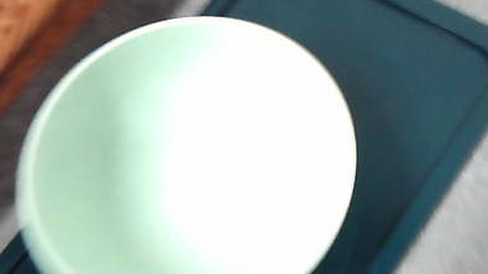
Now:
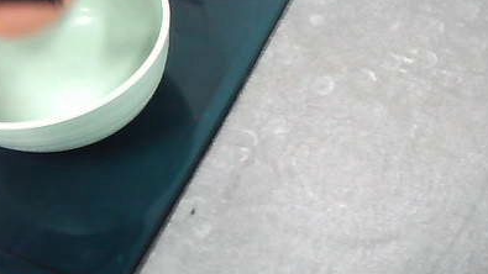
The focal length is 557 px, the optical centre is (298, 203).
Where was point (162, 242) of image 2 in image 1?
out of view
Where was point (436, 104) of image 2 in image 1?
out of view
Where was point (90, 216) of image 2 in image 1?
out of view
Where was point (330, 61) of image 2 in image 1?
out of view
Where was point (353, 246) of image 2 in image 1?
out of view
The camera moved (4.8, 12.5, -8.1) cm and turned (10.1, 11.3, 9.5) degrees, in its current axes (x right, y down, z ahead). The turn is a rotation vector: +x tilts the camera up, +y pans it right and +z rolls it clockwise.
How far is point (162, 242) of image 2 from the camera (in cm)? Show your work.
In image 1: out of view, so can't triangulate
Depth ≈ 30.0 cm
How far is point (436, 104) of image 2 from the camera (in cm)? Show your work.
In image 1: out of view, so can't triangulate
Depth ≈ 34.9 cm
